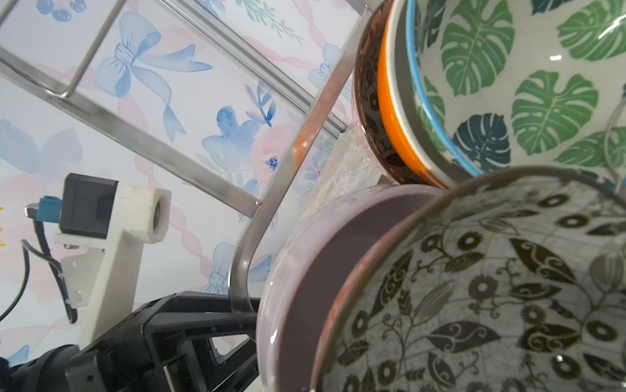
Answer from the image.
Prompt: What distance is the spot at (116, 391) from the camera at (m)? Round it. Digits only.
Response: 0.15

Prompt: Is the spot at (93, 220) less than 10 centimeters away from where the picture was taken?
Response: Nope.

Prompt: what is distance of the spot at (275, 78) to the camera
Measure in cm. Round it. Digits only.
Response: 68

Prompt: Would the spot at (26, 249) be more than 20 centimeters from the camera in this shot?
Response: Yep.

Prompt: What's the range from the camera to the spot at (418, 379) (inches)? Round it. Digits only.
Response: 4

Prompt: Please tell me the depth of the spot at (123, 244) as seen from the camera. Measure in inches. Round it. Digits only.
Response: 7

